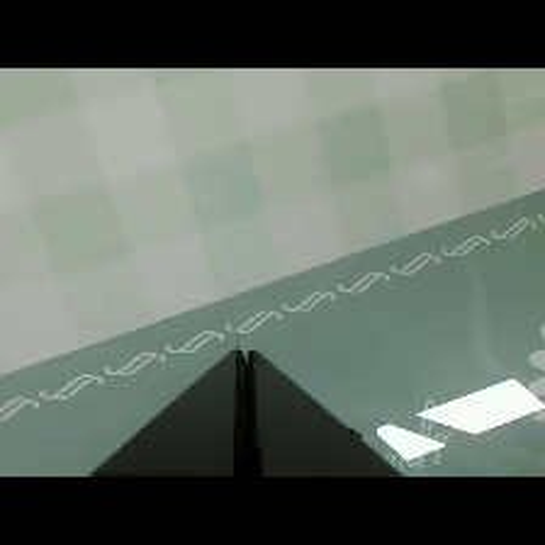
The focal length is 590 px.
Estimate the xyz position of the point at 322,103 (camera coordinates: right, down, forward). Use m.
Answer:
(0.037, -0.096, 0.315)

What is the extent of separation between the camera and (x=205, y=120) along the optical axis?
0.301 metres

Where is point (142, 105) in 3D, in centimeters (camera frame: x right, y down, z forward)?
(-5.6, -8.8, 29.2)

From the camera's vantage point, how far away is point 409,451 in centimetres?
36.7

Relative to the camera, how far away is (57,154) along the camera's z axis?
28.5cm

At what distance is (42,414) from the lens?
12.05 inches

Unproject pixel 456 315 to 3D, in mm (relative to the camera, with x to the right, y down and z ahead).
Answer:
(124, 20, 359)

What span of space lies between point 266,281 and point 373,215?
0.072m

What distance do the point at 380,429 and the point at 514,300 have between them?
0.118 meters

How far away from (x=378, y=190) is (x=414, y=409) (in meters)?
0.138

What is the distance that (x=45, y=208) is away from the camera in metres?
0.288

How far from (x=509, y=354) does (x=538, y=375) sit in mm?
29

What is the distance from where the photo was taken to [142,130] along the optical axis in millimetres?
294

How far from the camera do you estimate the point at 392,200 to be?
1.099 feet

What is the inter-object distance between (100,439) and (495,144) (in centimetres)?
28.2

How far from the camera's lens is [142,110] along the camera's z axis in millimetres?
292

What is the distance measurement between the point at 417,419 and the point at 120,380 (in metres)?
0.184

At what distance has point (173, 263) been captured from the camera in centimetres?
30.9
